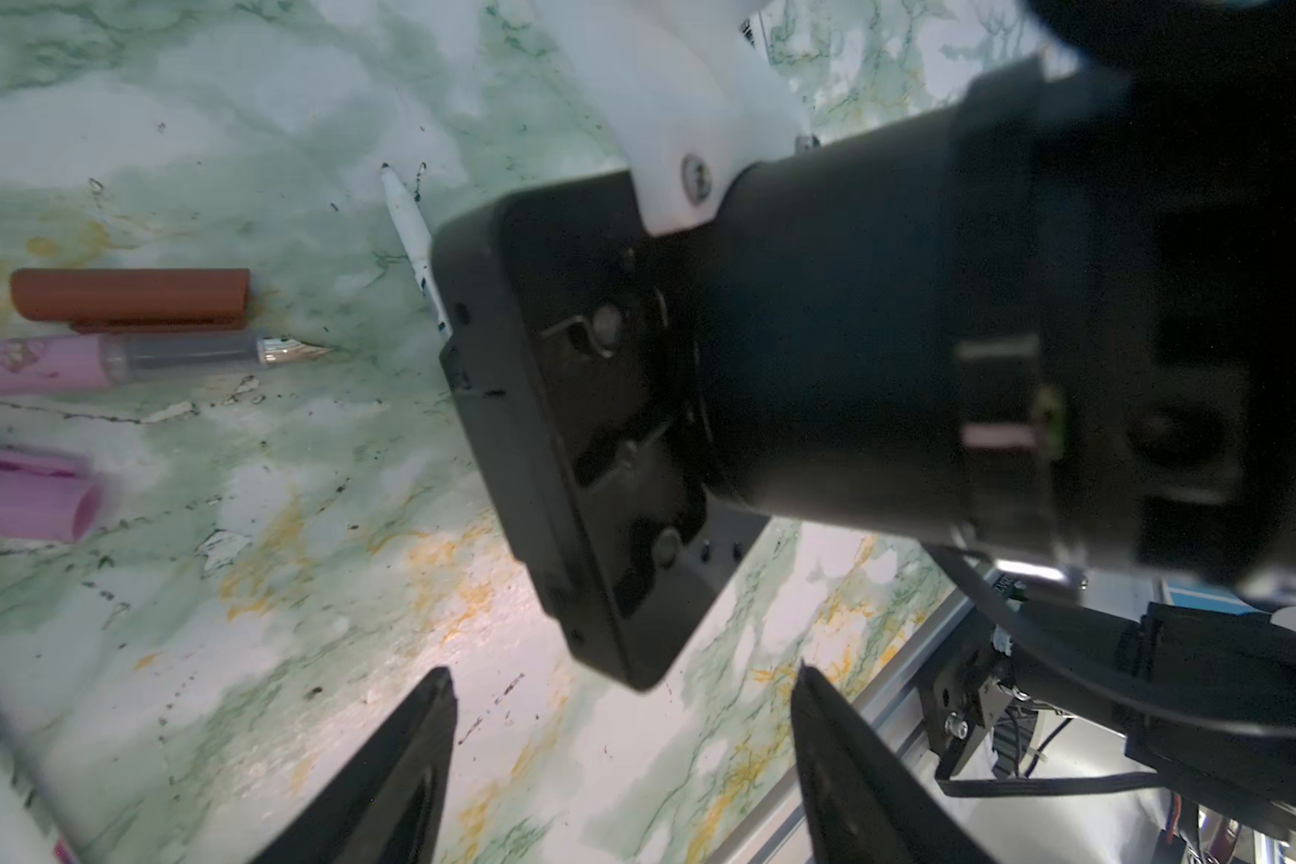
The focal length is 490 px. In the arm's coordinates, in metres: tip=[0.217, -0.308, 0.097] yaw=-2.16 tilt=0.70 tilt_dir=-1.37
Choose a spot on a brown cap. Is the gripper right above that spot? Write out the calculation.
Brown cap: pixel (129, 295)
Spot straight below the gripper: (485, 572)
Offset right in the picture ≈ -0.087 m
Offset up in the picture ≈ 0.076 m
Picture right, in the arm's axes = (cos(yaw), sin(yaw)) = (cos(-2.16), sin(-2.16)) = (-0.556, -0.831)
Picture up, in the arm's axes = (-sin(yaw), cos(yaw)) = (0.831, -0.556)
Move = offset right × picture right + offset up × picture up = -0.087 × (-0.556, -0.831) + 0.076 × (0.831, -0.556) = (0.112, 0.030) m
Target = tip + move = (0.217, -0.308) + (0.112, 0.030) = (0.329, -0.278) m
Length of the move = √(0.112² + 0.030²) = 0.116 m
Lined up (within 0.02 m)? 0.116 ≥ 0.02, so no
